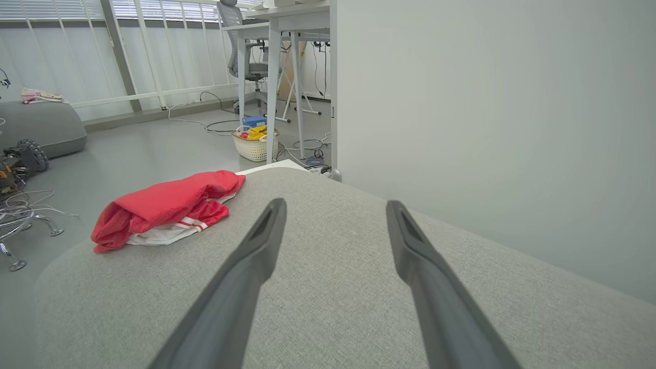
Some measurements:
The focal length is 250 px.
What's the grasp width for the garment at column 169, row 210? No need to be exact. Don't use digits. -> Nine centimetres.
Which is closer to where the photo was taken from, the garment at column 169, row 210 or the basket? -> The garment.
